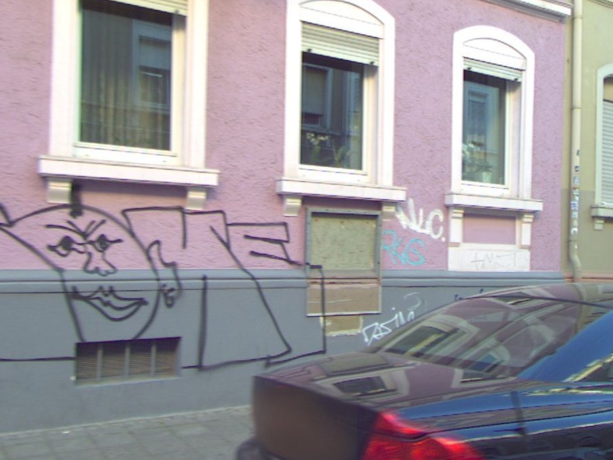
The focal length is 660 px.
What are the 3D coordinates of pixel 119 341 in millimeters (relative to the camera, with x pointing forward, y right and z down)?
(5564, -1569, 901)

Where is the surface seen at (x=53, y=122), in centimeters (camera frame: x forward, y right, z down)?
(529, -199, -81)

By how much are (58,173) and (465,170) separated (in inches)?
214

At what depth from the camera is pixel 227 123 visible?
6.04 metres

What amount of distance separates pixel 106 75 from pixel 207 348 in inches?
102

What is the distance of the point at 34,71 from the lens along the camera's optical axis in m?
5.21

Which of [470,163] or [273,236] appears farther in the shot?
[470,163]

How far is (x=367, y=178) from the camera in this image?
701cm

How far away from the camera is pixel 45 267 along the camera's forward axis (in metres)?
5.22

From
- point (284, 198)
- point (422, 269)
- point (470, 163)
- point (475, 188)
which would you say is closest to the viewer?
point (284, 198)

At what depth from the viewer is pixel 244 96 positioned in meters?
6.17

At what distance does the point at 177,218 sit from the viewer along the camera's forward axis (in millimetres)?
5813

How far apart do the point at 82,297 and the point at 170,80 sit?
78.8 inches

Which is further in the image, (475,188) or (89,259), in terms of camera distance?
(475,188)

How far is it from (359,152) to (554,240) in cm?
300

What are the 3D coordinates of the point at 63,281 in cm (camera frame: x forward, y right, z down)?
(526, -191, 39)

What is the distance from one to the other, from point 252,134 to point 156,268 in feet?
4.86

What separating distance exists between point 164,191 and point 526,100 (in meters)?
4.71

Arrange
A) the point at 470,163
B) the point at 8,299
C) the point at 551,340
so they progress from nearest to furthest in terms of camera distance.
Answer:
1. the point at 551,340
2. the point at 8,299
3. the point at 470,163

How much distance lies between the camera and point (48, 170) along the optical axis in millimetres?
5127

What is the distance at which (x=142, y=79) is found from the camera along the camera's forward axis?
6.41 metres

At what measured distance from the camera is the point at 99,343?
5.47m

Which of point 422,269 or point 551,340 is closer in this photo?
point 551,340
